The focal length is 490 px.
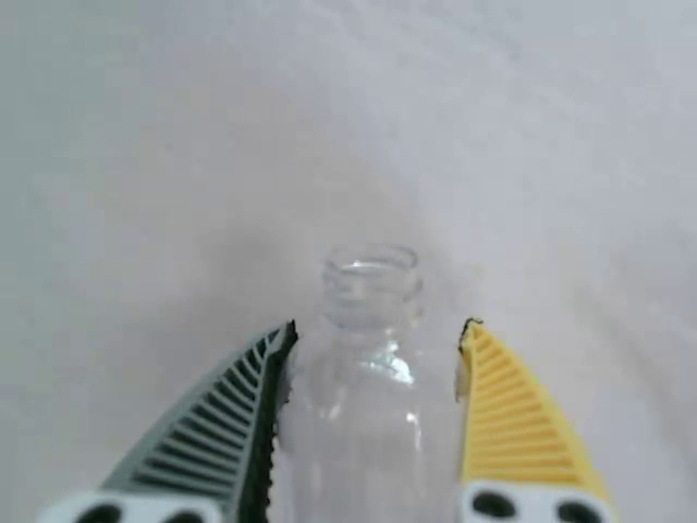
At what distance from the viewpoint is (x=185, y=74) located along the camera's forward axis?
149 mm

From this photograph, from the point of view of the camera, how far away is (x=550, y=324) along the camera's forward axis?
147 millimetres

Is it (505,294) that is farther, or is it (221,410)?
(505,294)

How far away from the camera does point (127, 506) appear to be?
0.072 meters

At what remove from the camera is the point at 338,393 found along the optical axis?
0.115 m

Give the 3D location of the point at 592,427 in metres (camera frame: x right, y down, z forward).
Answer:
(0.074, 0.050, 0.151)

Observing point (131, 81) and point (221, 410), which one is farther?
point (131, 81)

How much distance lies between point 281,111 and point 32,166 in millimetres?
85

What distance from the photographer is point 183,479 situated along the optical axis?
8.1cm

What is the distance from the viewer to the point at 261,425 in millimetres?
94

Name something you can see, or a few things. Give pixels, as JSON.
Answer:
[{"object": "clear bottle", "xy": [368, 360]}]

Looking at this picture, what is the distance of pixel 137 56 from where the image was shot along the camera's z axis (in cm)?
15.0

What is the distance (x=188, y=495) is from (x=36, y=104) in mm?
139

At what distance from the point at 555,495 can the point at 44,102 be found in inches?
6.89

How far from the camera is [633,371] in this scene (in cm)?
14.6

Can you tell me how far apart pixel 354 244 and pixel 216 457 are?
80 mm

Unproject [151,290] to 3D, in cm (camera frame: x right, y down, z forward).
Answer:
(-6.6, 0.9, 16.4)
